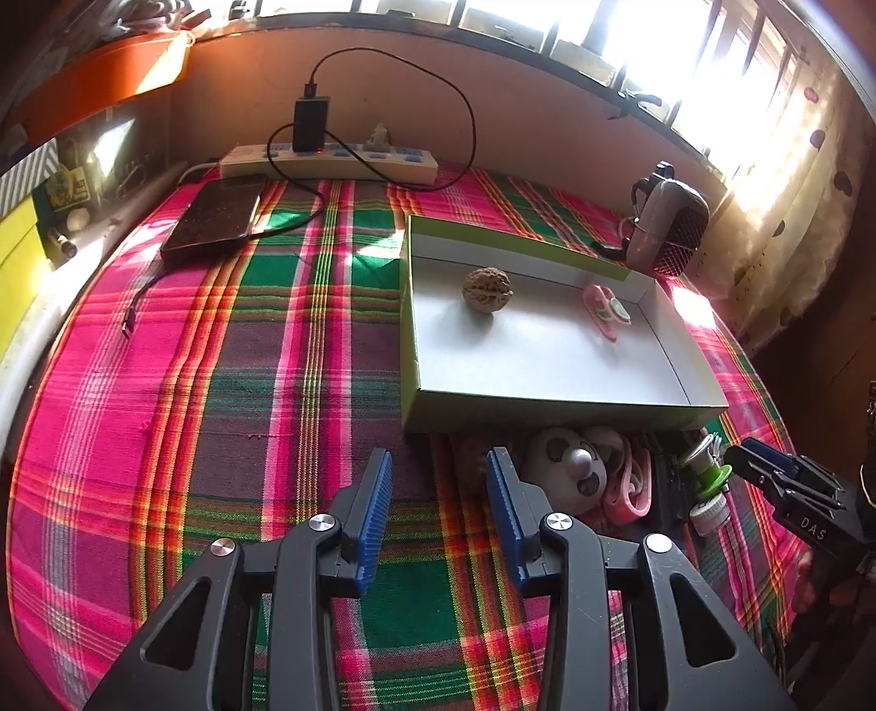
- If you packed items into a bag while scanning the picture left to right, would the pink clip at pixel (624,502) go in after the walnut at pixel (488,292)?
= yes
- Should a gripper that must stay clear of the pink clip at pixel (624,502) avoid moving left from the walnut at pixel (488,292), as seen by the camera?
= no
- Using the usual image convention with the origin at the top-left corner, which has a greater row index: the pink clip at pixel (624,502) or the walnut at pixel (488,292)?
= the pink clip
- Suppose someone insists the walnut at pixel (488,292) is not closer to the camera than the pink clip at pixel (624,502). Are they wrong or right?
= right
